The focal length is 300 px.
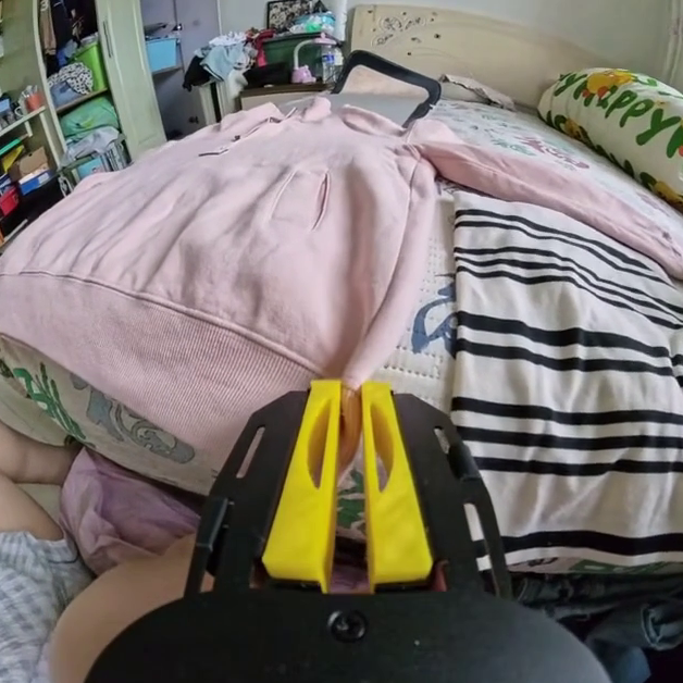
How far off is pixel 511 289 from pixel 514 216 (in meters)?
0.122

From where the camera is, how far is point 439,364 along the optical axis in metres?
0.190

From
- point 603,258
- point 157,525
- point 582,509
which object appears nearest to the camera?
point 582,509

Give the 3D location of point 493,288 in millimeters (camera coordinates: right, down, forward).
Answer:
(116, -44, 219)

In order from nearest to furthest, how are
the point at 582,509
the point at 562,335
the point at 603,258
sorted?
the point at 582,509, the point at 562,335, the point at 603,258

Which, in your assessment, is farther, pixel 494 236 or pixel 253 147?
pixel 253 147

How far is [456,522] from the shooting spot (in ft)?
0.197

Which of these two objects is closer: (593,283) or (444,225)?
(593,283)

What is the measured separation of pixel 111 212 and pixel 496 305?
17.72 inches

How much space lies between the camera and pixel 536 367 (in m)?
0.176

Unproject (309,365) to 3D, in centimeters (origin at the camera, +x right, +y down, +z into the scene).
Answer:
(-1.9, 1.4, 18.2)

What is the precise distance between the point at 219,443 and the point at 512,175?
0.485 metres

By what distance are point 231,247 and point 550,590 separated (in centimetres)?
45.4

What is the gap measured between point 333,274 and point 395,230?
0.236 feet

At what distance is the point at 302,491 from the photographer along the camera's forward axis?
7.1 cm

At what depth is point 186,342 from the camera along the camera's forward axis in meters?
0.196

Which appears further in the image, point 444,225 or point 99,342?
point 444,225

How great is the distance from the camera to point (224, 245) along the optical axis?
0.765 ft

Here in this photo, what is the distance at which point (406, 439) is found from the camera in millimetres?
88

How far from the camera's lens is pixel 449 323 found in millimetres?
207

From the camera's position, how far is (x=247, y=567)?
5.2 cm

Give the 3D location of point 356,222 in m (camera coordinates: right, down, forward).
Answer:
(0.012, -0.103, 0.257)

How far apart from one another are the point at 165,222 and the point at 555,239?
15.31 inches
